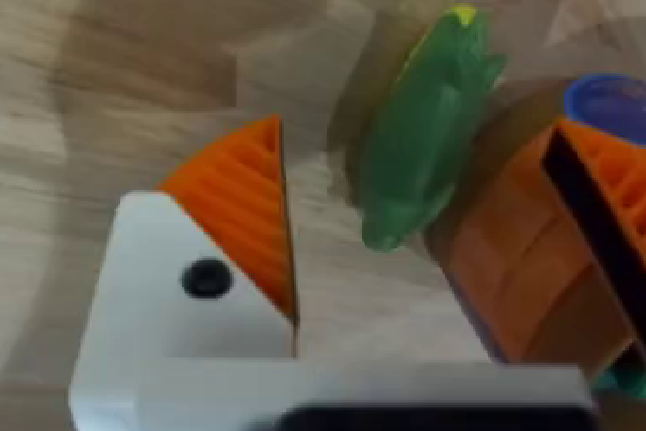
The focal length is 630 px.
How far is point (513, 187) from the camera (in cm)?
22.4
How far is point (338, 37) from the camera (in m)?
0.208
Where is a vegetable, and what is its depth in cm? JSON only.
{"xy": [421, 142], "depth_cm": 21.5}
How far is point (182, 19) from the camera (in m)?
0.185
